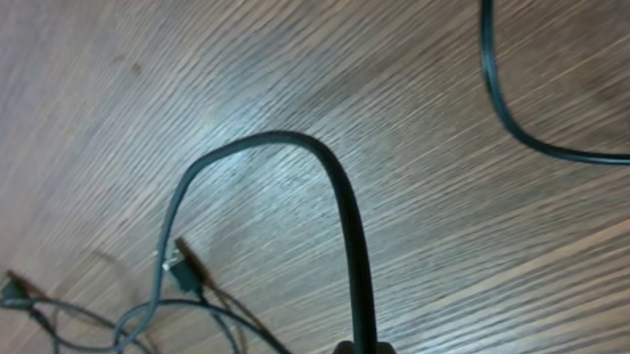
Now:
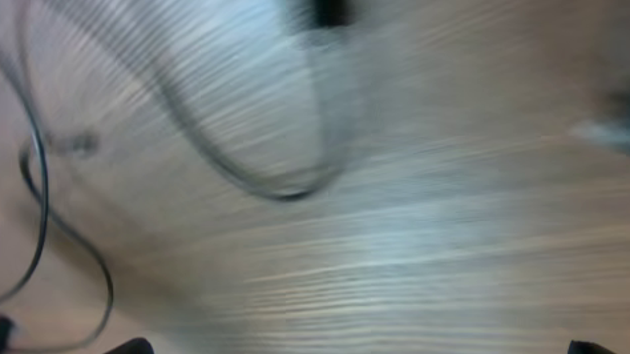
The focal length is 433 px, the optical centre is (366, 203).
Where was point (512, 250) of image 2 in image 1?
[492, 289]
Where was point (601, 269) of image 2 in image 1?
[578, 292]
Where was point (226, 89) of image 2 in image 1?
[224, 178]
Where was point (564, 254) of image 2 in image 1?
[540, 283]
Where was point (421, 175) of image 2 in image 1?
[396, 226]
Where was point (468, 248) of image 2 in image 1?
[452, 294]
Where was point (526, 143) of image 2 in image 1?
[478, 177]
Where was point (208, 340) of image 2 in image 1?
out of view
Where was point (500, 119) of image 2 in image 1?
[451, 160]
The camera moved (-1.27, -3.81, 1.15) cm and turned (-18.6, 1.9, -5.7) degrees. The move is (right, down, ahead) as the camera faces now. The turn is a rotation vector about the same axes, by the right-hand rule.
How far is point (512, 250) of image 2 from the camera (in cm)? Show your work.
Match in image 1: (492, 289)
Lens distortion: small
Without the rotation = (492, 289) rotated by (18.6, -1.9, 5.7) degrees = (473, 158)
Disparity in y = 158 − 250 = -92 px
Pixels from centre = 158 − 203 = -45 px
Depth = (focal length × move down − pixels from centre × move ahead) ÷ disparity = (433 × (-3.81) − (-45) × 1.15) ÷ (-92) = (-1649.73 − (-51.75)) ÷ (-92) = -1597.98 ÷ (-92) = 17.4 cm
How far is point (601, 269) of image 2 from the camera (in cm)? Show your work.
Match in image 1: (578, 292)
Lens distortion: small
Without the rotation = (578, 292) rotated by (18.6, -1.9, 5.7) degrees = (554, 169)
Disparity in y = 169 − 269 = -100 px
Pixels from centre = 169 − 203 = -34 px
Depth = (focal length × move down − pixels from centre × move ahead) ÷ disparity = (433 × (-3.81) − (-34) × 1.15) ÷ (-100) = (-1649.73 − (-39.1)) ÷ (-100) = -1610.63 ÷ (-100) = 16.1 cm
